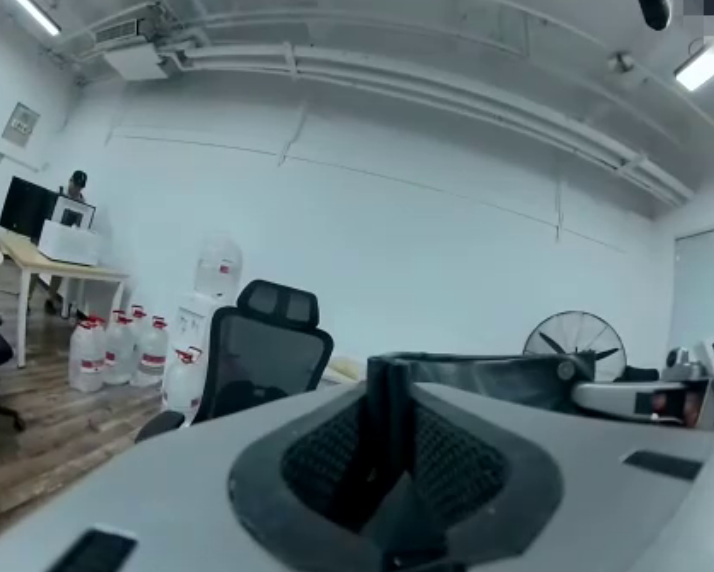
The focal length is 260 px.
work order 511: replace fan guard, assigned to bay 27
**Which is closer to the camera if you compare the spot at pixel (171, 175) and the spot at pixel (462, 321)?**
spot at pixel (462, 321)

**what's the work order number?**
the work order number is 511.

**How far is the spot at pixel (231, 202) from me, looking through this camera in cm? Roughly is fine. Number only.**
214

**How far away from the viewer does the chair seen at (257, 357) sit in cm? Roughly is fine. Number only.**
111

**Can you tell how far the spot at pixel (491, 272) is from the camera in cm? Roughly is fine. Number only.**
191

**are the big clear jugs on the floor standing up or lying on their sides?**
they're standing upright.

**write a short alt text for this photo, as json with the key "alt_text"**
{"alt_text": "fisheye view from a gripper in a white room with an office chair, plastic jugs, a round fan and pipes along the ceiling"}

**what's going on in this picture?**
it's a wide-angle view of a white-walled office or workshop, with a gripper up close, a black mesh office chair, clear plastic jugs on a wood-look floor, a large fan and a person in a dark cap near a desk at the left.

